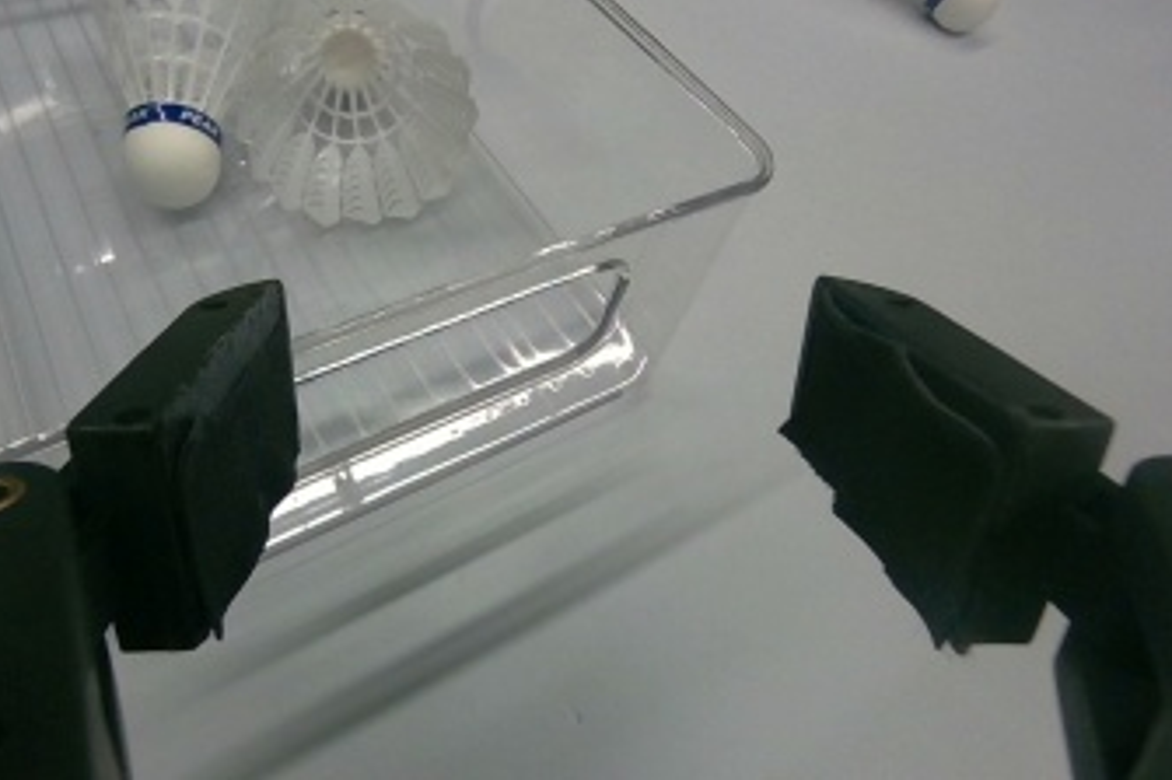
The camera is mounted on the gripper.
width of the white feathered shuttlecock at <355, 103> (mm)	66
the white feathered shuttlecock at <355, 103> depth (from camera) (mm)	245
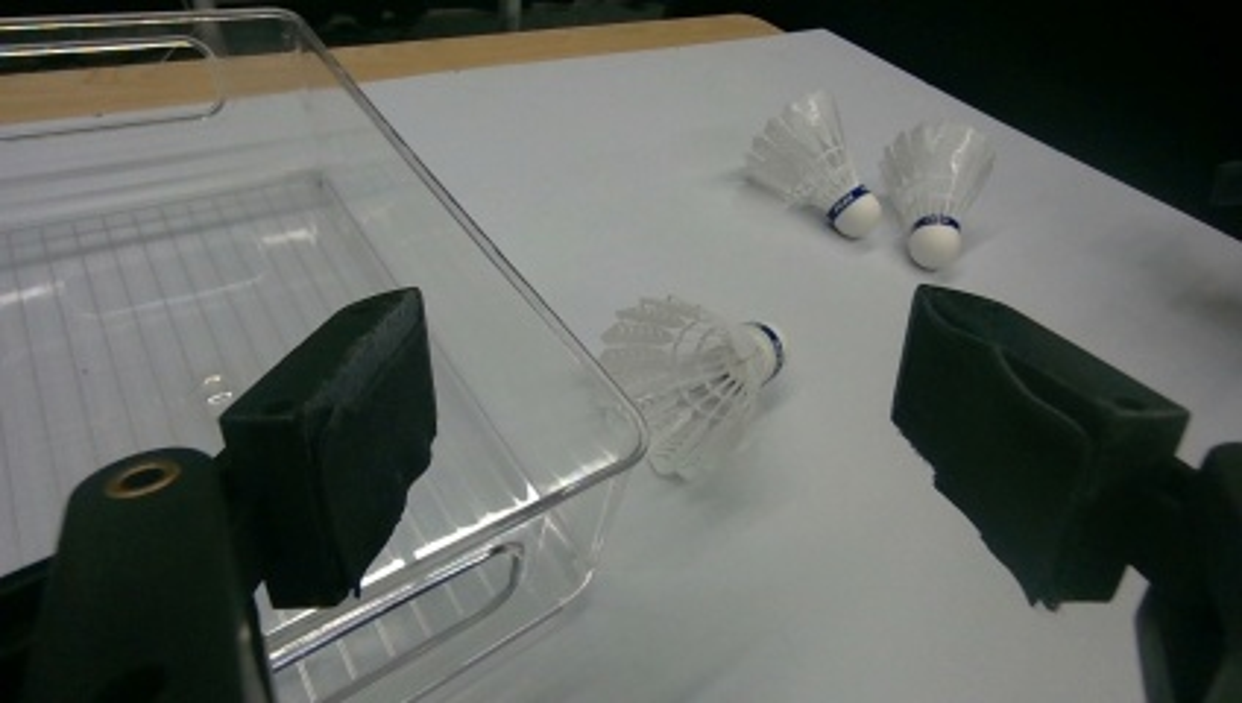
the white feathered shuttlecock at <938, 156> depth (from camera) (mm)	359
